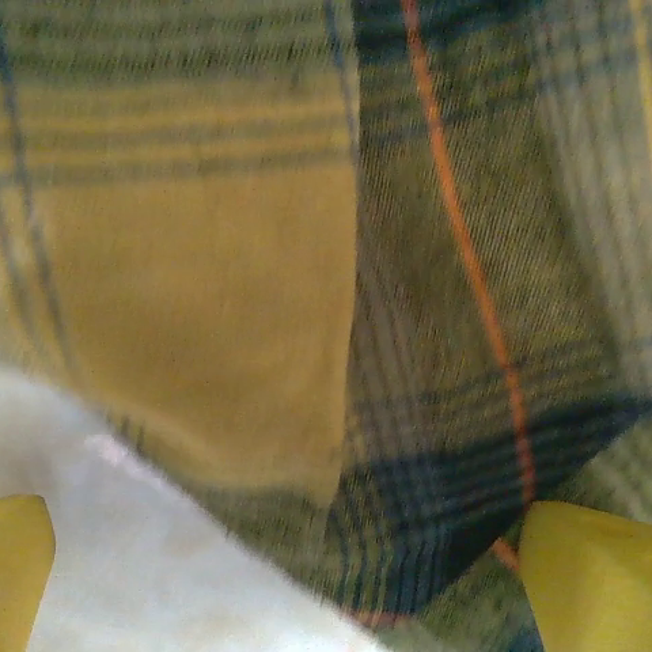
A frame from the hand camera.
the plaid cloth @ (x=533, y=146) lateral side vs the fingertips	Right.
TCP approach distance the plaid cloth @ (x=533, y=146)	0.9 cm.
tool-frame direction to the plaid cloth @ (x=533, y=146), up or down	Up.
